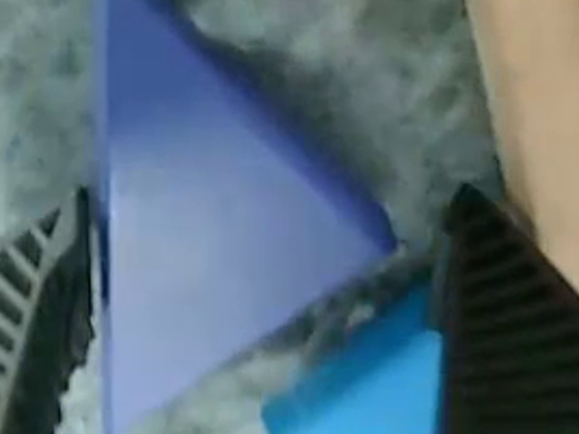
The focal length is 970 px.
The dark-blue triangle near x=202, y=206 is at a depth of 4.2 inches.
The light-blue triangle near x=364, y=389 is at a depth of 5.0 inches.
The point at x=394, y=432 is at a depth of 5.2 inches.
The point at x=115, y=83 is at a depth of 3.9 inches.
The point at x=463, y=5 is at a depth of 4.3 inches.
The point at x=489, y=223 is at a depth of 4.6 inches.
